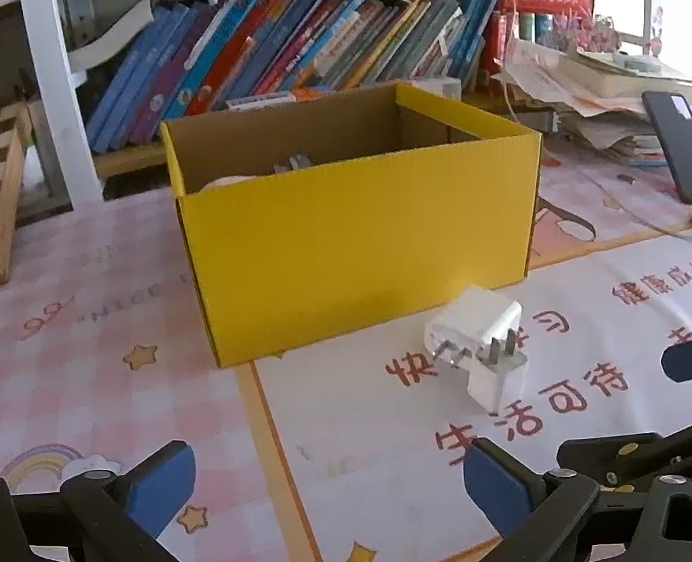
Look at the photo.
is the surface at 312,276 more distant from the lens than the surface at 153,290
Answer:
no
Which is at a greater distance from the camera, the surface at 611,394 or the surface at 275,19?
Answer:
the surface at 275,19
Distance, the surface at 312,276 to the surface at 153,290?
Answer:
0.169 m
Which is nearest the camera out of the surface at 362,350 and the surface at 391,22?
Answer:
the surface at 362,350
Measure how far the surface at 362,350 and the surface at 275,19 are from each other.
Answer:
0.519 m
